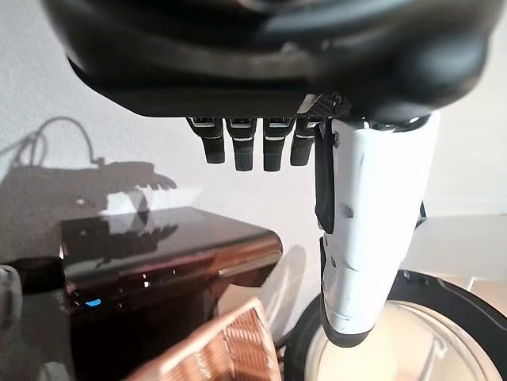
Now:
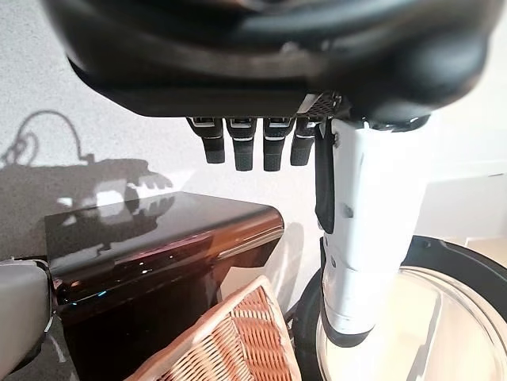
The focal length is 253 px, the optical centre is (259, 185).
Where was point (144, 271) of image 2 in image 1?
[146, 284]
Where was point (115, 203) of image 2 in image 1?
[126, 211]
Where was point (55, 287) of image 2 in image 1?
[68, 291]
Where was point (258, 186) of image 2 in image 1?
[261, 209]
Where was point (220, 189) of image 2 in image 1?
[226, 206]
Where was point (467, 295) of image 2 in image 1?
[461, 339]
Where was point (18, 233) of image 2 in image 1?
[32, 233]
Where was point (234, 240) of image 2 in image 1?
[235, 260]
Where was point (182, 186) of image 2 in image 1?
[191, 202]
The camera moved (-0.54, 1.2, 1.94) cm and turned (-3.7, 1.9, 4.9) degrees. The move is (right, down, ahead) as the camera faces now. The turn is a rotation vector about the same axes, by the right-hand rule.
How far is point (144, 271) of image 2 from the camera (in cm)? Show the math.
Match in image 1: (146, 284)
Lens distortion: small
Corrected for the turn = (146, 284) rotated by (3.7, -1.9, -4.9) degrees = (147, 276)
Parallax in y = 276 − 271 = 5 px, too small to triangulate
Estimated depth ≈ 25.3 cm
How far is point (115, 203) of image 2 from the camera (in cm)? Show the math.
Match in image 1: (126, 211)
Lens distortion: small
Corrected for the turn = (126, 211) rotated by (3.7, -1.9, -4.9) degrees = (118, 207)
Parallax in y = 207 − 203 = 4 px, too small to triangulate
Estimated depth ≈ 56.6 cm
